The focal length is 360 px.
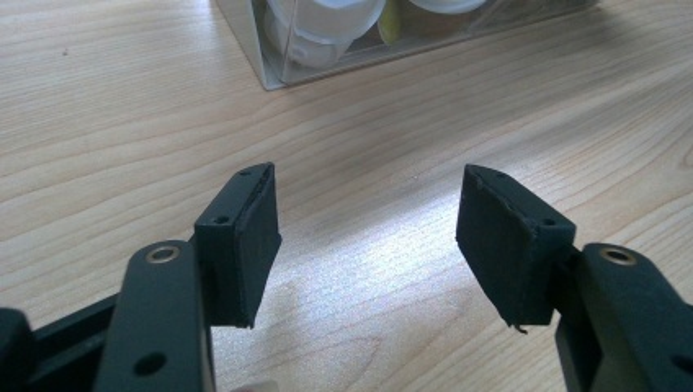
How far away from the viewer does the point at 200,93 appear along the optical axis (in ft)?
0.602

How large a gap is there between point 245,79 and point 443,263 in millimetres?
140

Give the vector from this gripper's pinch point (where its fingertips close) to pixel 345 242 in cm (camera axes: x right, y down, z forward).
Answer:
(-1.0, 1.1, 2.8)

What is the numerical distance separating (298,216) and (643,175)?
0.168 m

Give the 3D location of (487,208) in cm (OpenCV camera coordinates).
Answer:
(3.5, 0.3, 8.8)

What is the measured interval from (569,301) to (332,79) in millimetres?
161

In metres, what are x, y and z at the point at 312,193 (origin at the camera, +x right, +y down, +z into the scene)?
(-0.015, -0.001, 0.154)

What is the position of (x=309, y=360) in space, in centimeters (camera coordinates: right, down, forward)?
(-1.2, 5.4, 11.7)

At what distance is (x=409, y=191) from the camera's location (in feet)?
0.517

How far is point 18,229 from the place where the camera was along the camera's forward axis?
5.37 inches

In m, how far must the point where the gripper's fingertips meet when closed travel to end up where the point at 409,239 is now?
0.036

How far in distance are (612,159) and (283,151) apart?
0.536 ft

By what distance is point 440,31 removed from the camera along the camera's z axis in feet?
0.671

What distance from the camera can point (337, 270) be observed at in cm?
13.5

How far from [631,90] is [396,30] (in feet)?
0.480

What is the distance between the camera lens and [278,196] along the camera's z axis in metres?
0.152

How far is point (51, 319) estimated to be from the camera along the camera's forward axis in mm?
119

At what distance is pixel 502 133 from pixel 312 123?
0.097m

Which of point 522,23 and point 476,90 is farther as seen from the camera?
point 522,23

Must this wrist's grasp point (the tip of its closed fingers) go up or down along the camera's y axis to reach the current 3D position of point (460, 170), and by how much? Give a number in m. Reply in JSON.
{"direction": "up", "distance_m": 0.019}

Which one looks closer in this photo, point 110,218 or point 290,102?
point 110,218

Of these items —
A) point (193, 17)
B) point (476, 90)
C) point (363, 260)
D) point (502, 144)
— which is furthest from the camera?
point (193, 17)

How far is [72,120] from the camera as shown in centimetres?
16.8

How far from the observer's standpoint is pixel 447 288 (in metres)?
0.134

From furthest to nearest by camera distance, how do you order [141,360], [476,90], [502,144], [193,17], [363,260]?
[193,17] → [476,90] → [502,144] → [363,260] → [141,360]

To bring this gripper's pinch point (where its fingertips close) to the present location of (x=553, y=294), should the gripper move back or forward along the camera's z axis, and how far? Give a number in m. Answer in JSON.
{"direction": "back", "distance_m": 0.039}

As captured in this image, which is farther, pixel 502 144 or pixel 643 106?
pixel 643 106
